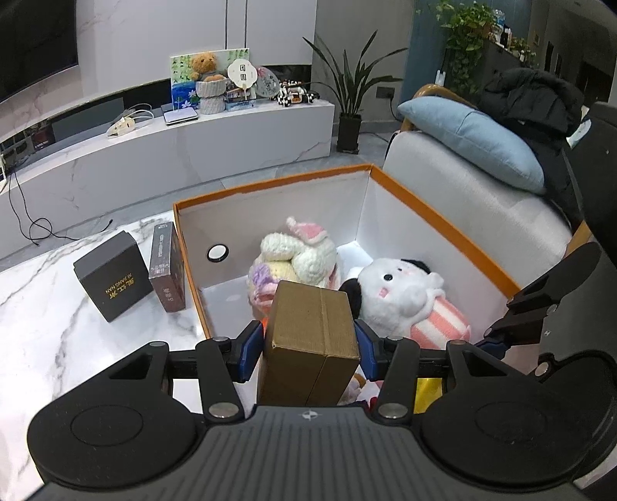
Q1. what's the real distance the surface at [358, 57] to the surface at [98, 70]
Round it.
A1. As the crow flies, the surface at [358, 57] to the surface at [98, 70] is 132 cm.

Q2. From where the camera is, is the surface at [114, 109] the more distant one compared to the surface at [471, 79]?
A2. no

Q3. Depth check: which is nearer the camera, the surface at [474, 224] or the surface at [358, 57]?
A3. Depth-wise, of the surface at [474, 224] and the surface at [358, 57], the nearer is the surface at [474, 224].

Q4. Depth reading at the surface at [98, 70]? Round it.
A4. Seen from the camera, the surface at [98, 70] lies at a depth of 79 cm.

